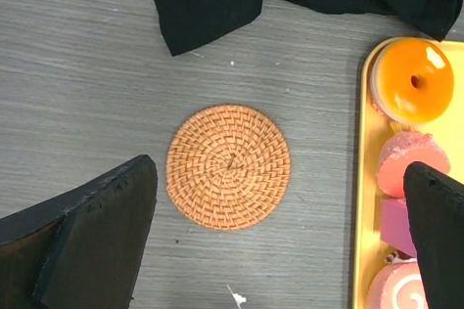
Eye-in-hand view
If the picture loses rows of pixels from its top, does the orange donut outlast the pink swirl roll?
no
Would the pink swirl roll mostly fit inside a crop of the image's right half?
yes
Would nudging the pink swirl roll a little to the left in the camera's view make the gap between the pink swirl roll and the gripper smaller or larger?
smaller
